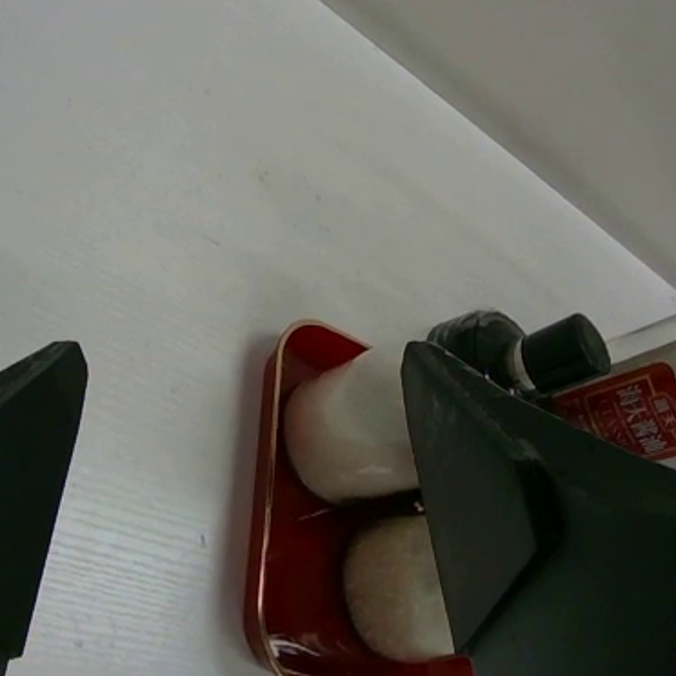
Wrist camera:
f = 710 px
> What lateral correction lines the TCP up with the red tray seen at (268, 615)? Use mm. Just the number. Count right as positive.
7
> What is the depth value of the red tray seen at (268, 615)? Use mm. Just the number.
294
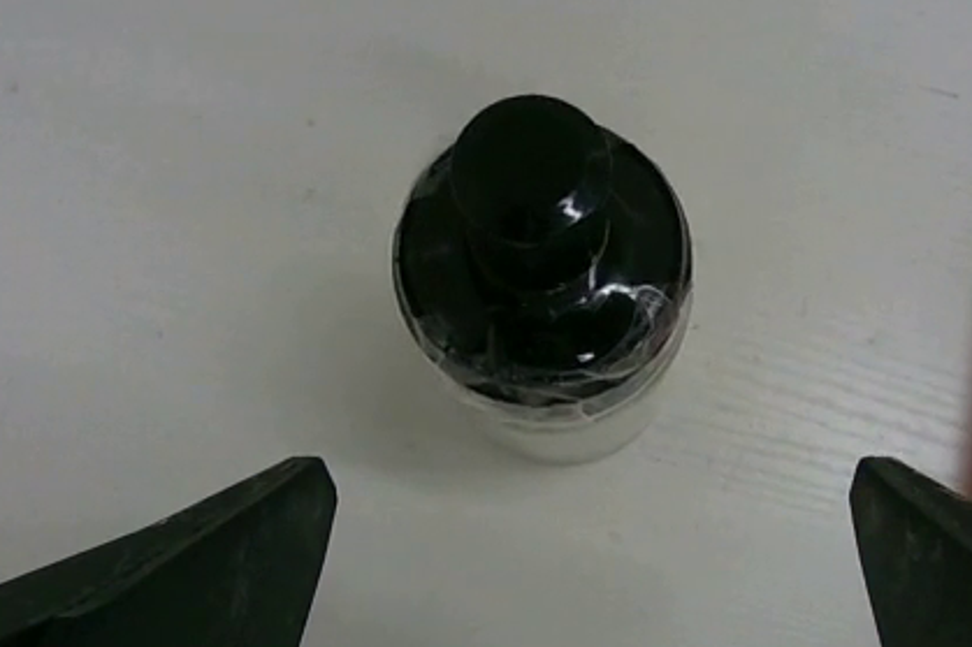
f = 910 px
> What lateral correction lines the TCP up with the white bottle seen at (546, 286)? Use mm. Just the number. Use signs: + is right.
-7
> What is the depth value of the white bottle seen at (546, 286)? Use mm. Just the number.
158
